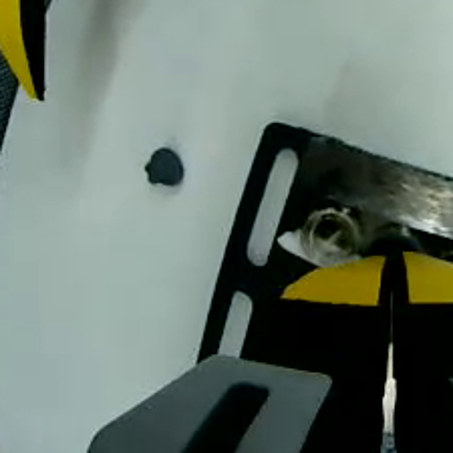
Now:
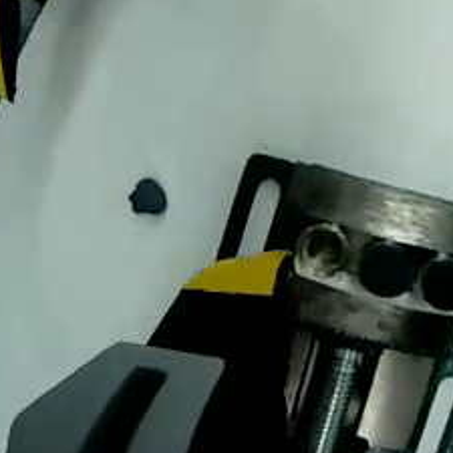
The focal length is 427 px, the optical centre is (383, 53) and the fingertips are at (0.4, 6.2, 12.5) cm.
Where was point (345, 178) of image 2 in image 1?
[362, 157]
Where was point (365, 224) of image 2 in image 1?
[380, 208]
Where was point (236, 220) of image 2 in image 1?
[252, 189]
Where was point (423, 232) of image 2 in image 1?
[441, 220]
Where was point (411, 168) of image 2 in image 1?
[436, 144]
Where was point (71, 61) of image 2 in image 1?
[98, 31]
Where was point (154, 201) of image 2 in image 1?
[170, 171]
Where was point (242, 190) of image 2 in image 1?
[259, 158]
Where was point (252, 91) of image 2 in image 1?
[274, 58]
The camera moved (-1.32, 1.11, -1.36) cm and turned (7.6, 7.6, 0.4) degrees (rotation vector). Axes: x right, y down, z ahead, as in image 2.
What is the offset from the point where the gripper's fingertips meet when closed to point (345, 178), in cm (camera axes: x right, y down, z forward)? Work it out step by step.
Same point in image 1: (362, 157)
Lens distortion: small
Without the rotation = (362, 157) rotated by (-7.6, -7.6, -0.4) degrees = (303, 222)
Disparity in y = 222 - 178 = 44 px
Pixels from centre = 222 - 53 = 169 px
Depth = (focal length × move down - pixels from centre × move ahead) / disparity = (427 × 1.11 - 169 × (-1.36)) / 44 = (473.97 - (-229.84)) / 44 = 703.81 / 44 = 16.0 cm
Right of the camera = (x - centre x) × depth / focal length = (345 - 383) × 16.0 / 427 = -1.4 cm
Down from the camera = (y - centre y) × depth / focal length = (178 - 53) × 16.0 / 427 = 4.7 cm
From the fingertips = (right, down, depth) - fingertips = (-1.4, 4.7, 16.0) - (0.4, 6.2, 12.5) = (-1.8, -1.5, 3.5) cm
Would the fingertips close on that exact spot? no
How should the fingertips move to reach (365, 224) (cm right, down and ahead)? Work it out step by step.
Same point in image 1: (380, 208)
Lens distortion: large, but it mostly cancels out here
Without the rotation = (380, 208) rotated by (-7.6, -7.6, -0.4) degrees = (322, 278)
Disparity in y = 278 - 224 = 54 px
Pixels from centre = 278 - 53 = 225 px
Depth = (focal length × move down - pixels from centre × move ahead) / disparity = (427 × 1.11 - 225 × (-1.36)) / 54 = (473.97 - (-306)) / 54 = 779.97 / 54 = 14.4 cm
Right of the camera ≈ -0.7 cm
Down from the camera ≈ 6.1 cm
From the fingertips = (right, down, depth) - fingertips = (-0.7, 6.1, 14.4) - (0.4, 6.2, 12.5) = (-1.1, -0.1, 1.9) cm
Would the fingertips close on that exact spot? no
